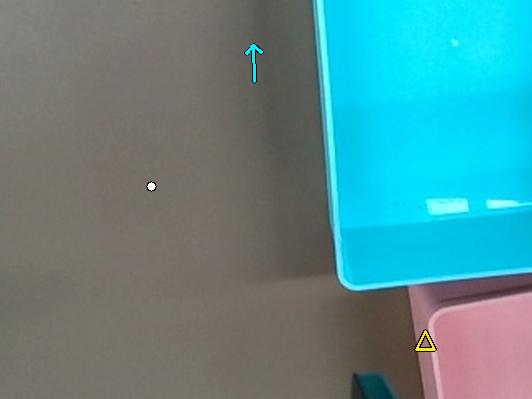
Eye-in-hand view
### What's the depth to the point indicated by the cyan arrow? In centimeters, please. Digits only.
51.6

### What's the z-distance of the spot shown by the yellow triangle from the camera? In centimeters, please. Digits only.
50.7

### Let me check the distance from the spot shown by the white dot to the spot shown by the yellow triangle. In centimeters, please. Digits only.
25.3

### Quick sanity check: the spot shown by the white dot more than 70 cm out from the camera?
no

